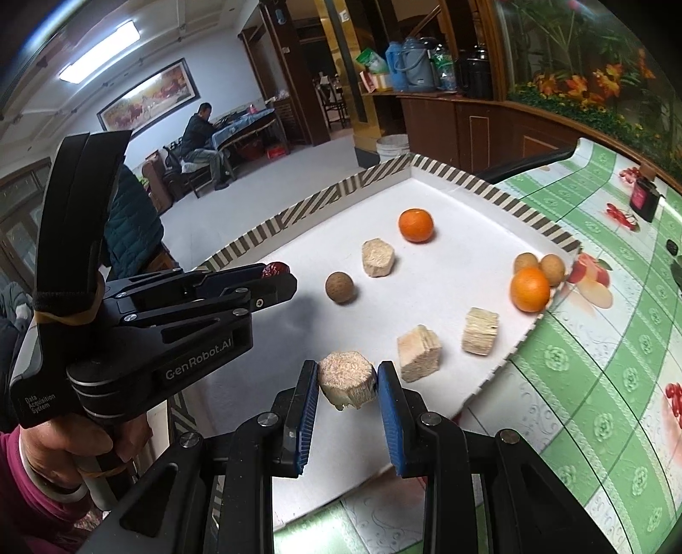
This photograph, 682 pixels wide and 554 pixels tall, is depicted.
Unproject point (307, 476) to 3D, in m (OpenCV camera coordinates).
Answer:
(-0.022, 0.105, 0.134)

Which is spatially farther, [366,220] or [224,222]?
[224,222]

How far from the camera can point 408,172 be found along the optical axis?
0.962ft

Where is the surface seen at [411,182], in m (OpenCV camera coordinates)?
(0.084, -0.150, 0.295)

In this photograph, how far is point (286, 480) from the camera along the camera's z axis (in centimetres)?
13.3

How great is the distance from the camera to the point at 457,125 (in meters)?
1.038

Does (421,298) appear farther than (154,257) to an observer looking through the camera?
No

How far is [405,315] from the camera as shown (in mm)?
190

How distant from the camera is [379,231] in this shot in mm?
251

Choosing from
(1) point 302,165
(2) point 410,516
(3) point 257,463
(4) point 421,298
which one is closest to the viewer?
(3) point 257,463

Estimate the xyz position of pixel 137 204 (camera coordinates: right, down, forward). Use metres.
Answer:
(-1.015, -0.485, 0.932)

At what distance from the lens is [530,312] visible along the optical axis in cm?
15.6

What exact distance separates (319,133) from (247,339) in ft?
12.648

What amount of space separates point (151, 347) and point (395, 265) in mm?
191

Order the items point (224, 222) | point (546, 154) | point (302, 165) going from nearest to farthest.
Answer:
point (546, 154), point (224, 222), point (302, 165)

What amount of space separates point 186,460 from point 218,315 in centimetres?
6.9

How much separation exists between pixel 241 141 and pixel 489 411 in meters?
4.016

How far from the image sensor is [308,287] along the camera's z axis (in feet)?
0.741

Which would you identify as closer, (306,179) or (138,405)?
(138,405)

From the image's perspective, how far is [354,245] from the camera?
0.807 feet

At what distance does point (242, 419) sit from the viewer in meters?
0.164

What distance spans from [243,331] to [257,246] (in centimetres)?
15.6

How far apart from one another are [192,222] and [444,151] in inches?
103.58
